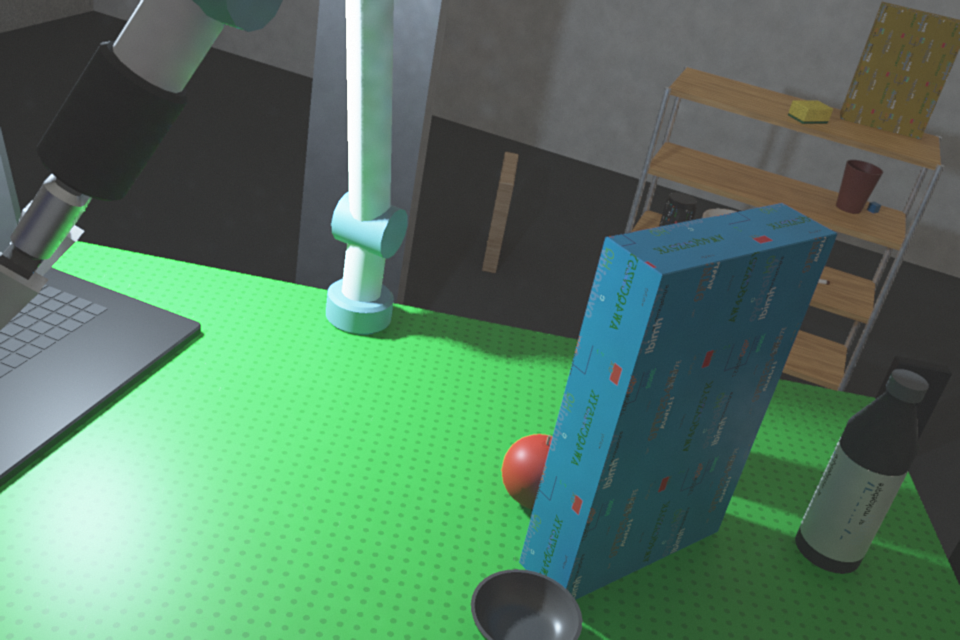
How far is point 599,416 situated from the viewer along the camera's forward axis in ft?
2.322

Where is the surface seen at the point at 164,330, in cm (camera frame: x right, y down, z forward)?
(-32.3, 1.1, 100.3)

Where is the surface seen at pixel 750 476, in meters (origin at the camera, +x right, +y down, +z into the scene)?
(0.272, 0.157, 0.984)

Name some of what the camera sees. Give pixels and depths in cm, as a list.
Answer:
- bottle (863, 477): 83.1 cm

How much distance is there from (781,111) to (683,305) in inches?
74.58

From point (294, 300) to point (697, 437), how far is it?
525mm

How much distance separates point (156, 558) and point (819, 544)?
568mm

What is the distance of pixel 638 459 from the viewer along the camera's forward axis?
741 mm

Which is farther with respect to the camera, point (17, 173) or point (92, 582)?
point (17, 173)

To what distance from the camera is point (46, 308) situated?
99.9cm

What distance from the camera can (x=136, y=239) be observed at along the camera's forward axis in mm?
3037

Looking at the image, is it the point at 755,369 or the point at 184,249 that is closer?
the point at 755,369

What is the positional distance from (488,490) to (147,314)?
409 mm

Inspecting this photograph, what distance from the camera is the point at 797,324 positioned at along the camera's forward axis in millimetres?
782

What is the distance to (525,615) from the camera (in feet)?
2.535

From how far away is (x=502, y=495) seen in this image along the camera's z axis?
2.937ft

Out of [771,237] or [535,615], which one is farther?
[535,615]

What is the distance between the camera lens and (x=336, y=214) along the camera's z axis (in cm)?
103.0
